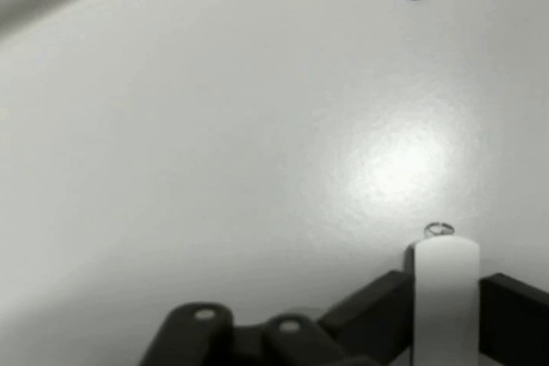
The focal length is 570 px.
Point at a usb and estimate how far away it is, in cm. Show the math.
Pixel: (445, 347)
Endpoints: (413, 326), (479, 326)
Span in pixels = 479 - 413 = 66 px
Physical span ≈ 1.9 cm
Depth = focal length * physical span / span in pixels = 570 * 1.9 / 66 = 16.4 cm
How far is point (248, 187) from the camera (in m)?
0.180
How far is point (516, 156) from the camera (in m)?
0.178
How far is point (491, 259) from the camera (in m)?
0.177
